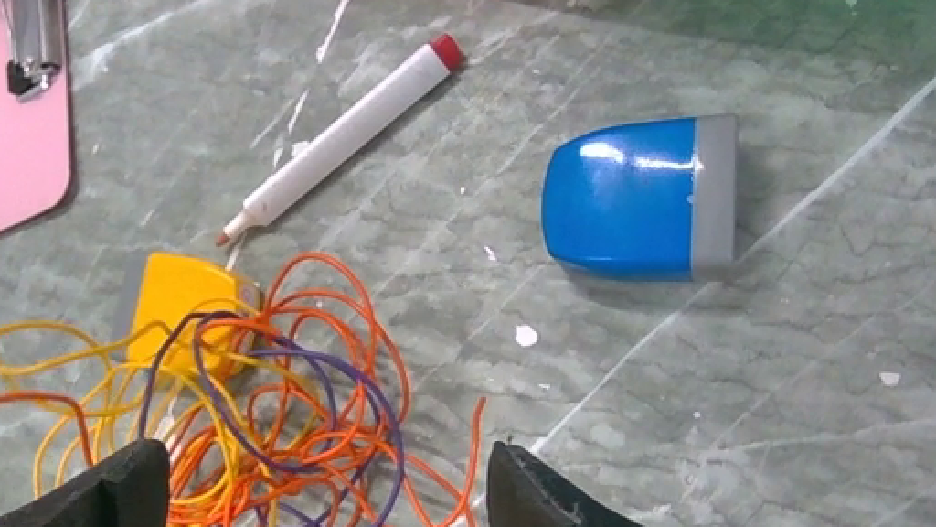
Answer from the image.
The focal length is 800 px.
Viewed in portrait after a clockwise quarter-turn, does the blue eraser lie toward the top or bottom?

bottom

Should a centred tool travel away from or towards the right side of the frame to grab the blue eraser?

towards

